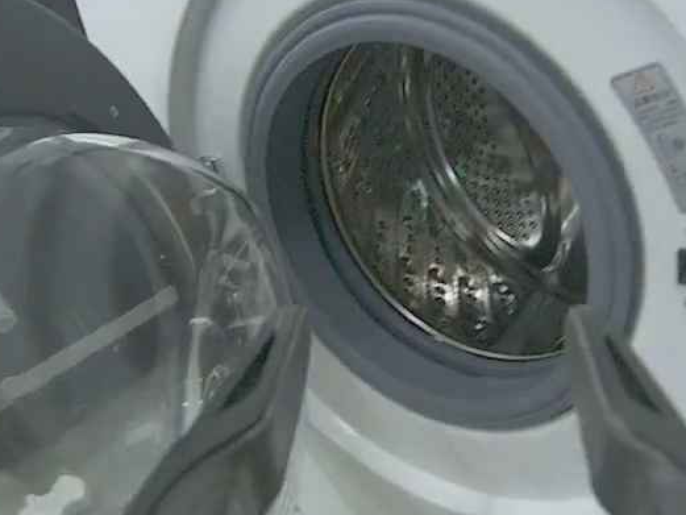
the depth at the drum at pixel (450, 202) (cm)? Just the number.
75
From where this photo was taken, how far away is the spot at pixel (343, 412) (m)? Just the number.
0.62
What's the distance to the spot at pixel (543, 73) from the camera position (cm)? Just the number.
34
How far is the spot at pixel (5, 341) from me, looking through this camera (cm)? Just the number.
30
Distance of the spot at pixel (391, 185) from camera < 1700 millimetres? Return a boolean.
true
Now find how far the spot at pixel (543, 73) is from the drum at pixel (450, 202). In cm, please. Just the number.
42
